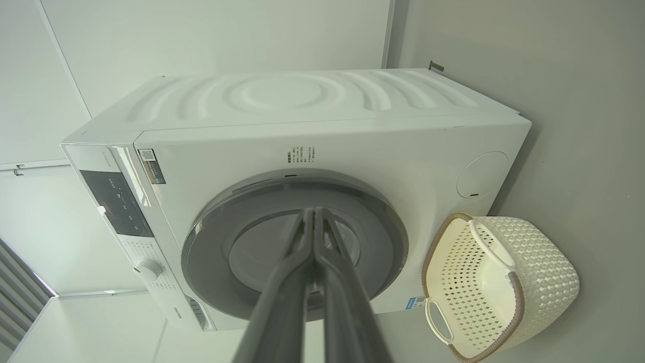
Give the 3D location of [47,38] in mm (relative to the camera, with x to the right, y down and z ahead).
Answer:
(-869, -454, 783)

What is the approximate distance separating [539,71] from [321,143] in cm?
42.7

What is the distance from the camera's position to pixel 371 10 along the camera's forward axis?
0.895 metres

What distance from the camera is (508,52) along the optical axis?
0.548 m

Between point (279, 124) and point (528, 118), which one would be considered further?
point (528, 118)

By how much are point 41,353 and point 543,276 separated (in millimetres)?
1929

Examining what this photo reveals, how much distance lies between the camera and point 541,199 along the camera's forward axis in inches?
19.39

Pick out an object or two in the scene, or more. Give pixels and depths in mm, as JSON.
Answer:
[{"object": "door", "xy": [211, 246], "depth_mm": 487}]

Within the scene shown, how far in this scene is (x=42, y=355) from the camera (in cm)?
113.9

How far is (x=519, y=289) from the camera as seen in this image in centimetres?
38.5

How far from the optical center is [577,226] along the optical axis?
0.425 metres

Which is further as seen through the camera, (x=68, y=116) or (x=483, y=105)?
(x=68, y=116)

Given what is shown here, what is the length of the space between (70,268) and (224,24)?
1.425 meters

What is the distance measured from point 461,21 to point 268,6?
1.893ft

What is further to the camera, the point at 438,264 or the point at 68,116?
the point at 68,116

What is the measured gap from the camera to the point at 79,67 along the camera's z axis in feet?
2.771

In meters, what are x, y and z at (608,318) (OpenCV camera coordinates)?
(0.426, 0.205, 0.380)

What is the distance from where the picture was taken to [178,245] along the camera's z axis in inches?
20.13
